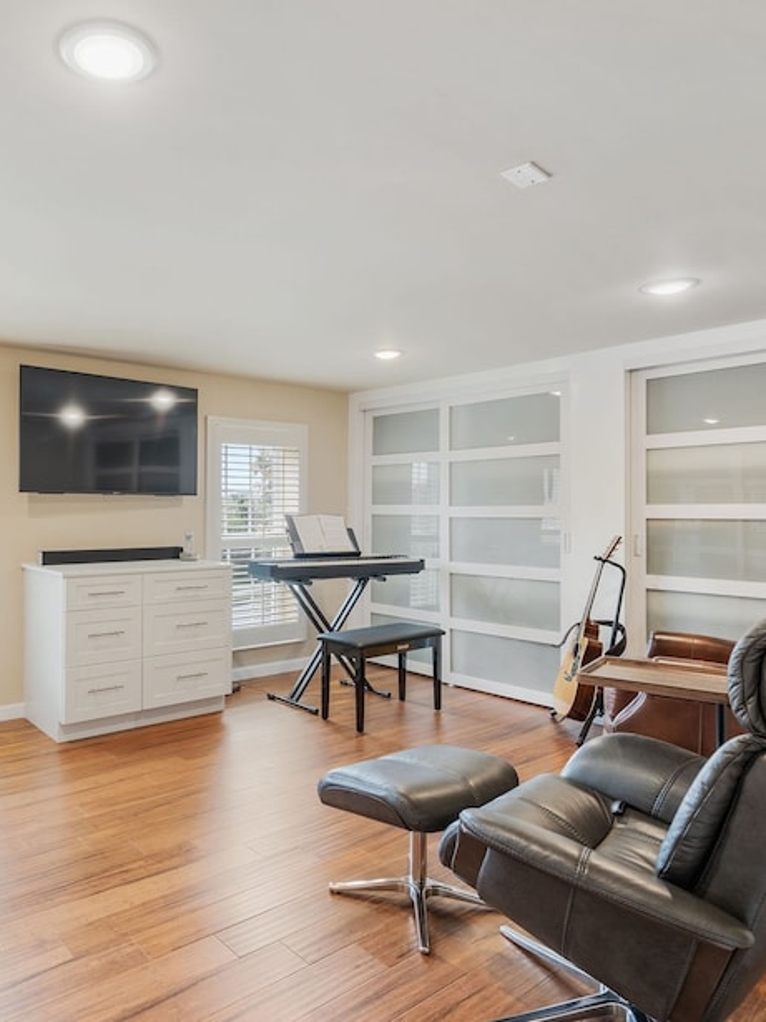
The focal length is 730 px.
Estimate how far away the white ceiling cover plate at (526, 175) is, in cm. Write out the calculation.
Edges: (501, 173), (551, 177)
Real span ≈ 14.6 cm
Span in the image = √((551 − 501)² + (177 − 173)²) = 50 px
Depth = focal length × real span / span in the image = 730 × 14.6 / 50 = 213.2 cm
